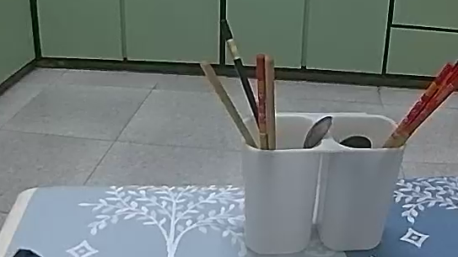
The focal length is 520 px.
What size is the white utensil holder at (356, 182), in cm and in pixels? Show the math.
Actual span ≈ 13.6 cm
Opposite edges: (357, 249), (362, 115)
Span in pixels = √((362 − 357)² + (249 − 115)²) = 134 px
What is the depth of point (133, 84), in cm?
226.1
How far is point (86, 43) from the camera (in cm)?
237.7
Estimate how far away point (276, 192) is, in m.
0.464
